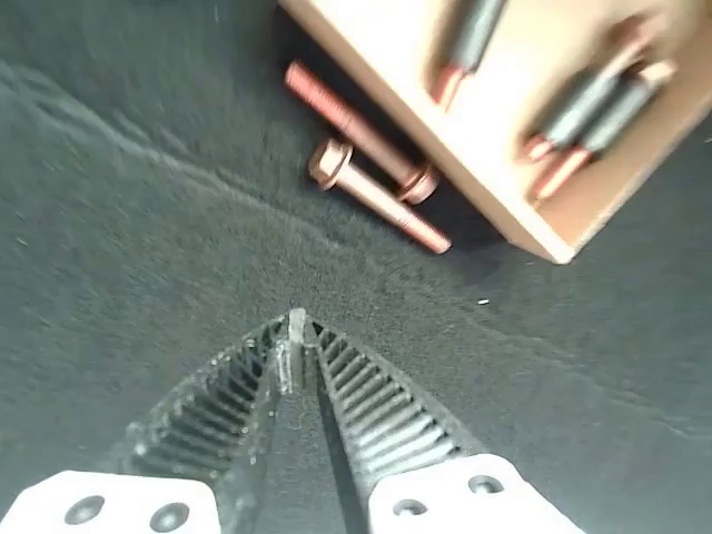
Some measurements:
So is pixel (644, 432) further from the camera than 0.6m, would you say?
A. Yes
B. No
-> B.
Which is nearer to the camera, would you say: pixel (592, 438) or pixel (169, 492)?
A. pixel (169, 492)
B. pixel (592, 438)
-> A.
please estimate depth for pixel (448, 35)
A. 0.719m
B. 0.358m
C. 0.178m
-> C.
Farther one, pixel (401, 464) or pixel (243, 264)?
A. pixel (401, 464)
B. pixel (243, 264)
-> B.
